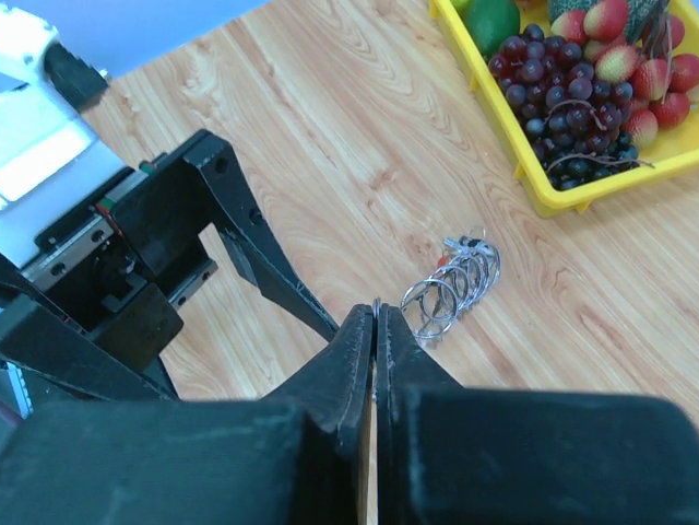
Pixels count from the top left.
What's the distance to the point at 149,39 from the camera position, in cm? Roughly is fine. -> 64 cm
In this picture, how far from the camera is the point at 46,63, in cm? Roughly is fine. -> 16 cm
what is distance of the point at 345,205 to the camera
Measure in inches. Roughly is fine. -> 20 in
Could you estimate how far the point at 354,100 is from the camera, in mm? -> 554 mm
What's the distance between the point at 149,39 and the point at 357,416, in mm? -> 714 mm
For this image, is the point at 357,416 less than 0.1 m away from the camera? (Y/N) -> Y
